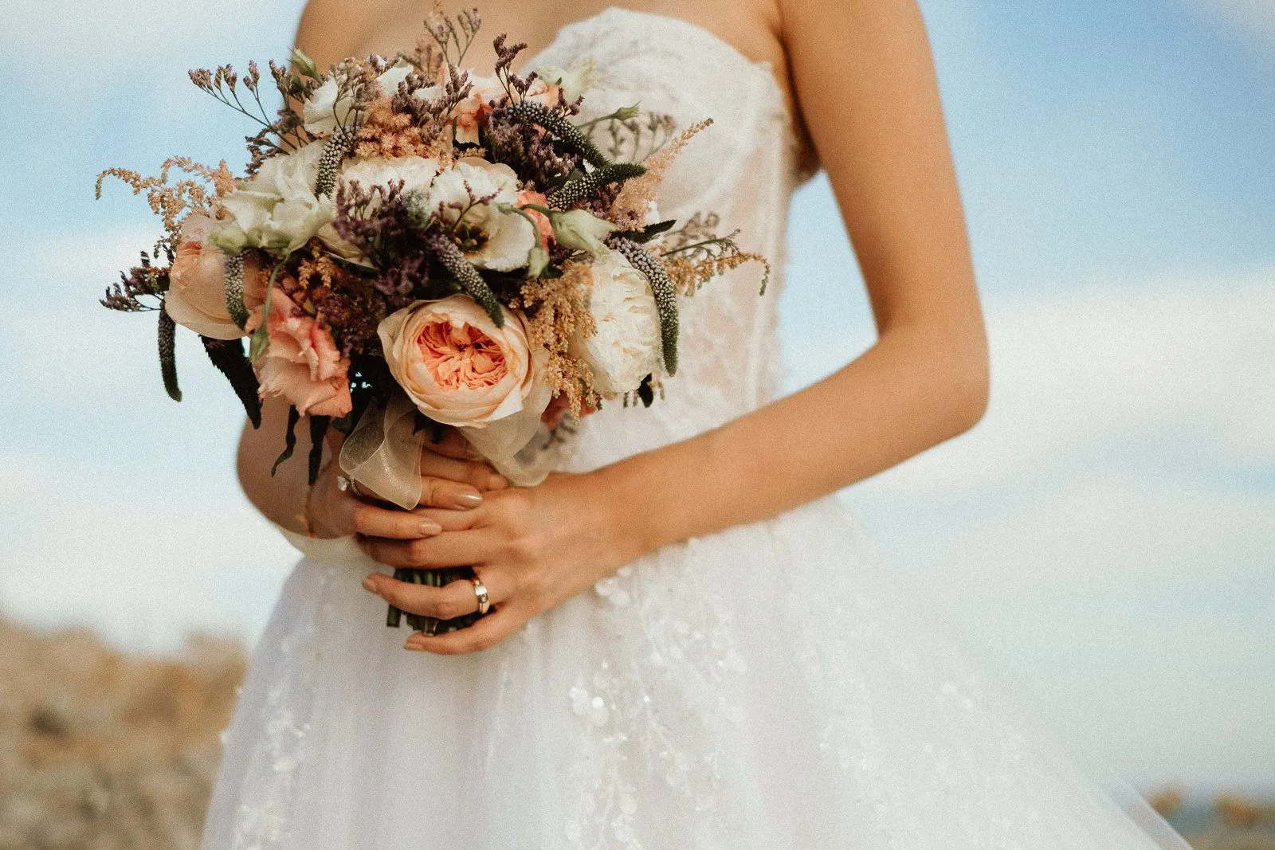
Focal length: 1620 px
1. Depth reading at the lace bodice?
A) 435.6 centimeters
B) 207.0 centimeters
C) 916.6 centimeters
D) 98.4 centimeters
D)
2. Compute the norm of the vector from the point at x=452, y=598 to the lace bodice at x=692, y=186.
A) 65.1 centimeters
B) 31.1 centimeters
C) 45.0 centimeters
B)
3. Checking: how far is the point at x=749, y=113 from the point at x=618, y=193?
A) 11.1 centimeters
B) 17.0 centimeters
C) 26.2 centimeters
C)
